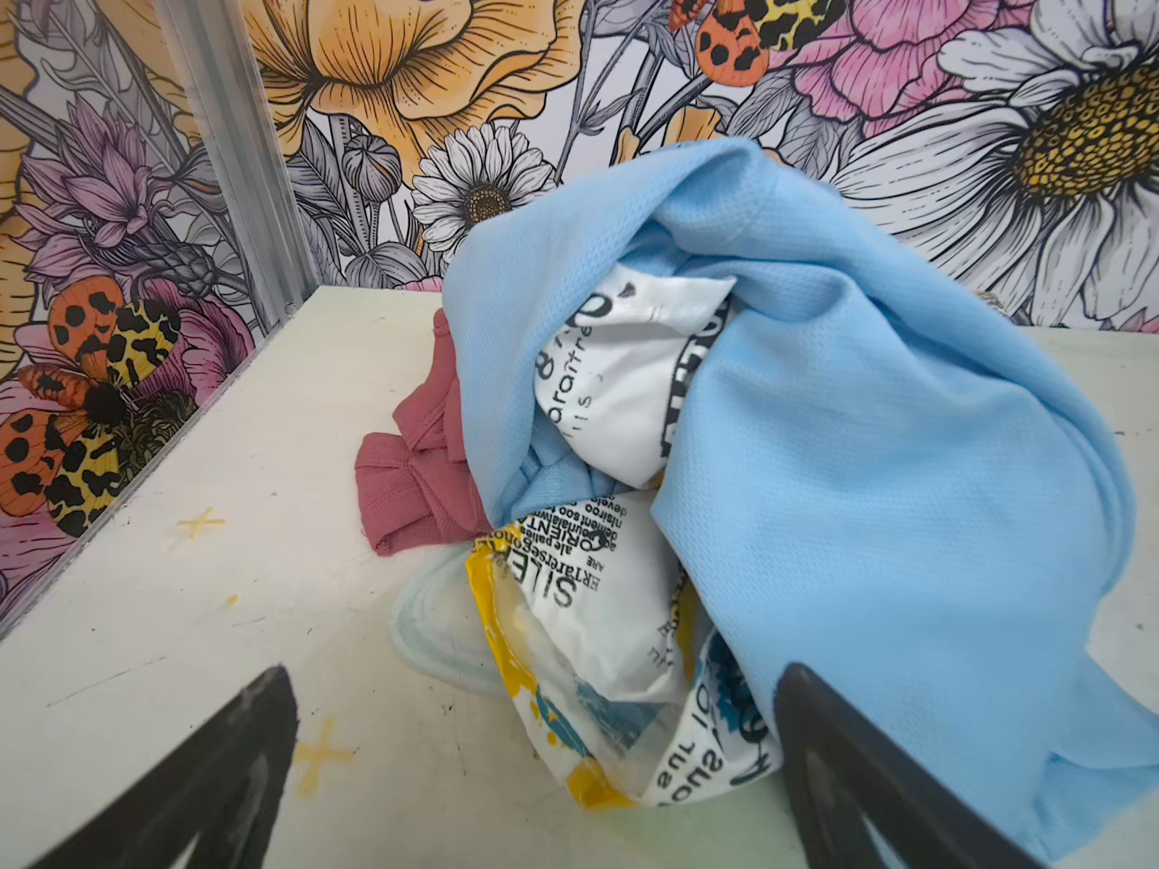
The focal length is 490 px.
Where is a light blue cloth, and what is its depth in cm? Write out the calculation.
Position in the image: (895, 508)
Edges: (734, 652), (977, 300)
Apparent size = √((977 − 734)² + (652 − 300)²) = 428 px
True size ≈ 10.8 cm
Depth = focal length × true size / apparent size = 490 × 10.8 / 428 = 12.4 cm
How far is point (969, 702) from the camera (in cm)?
12.5
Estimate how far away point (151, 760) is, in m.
0.176
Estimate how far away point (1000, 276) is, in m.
0.406
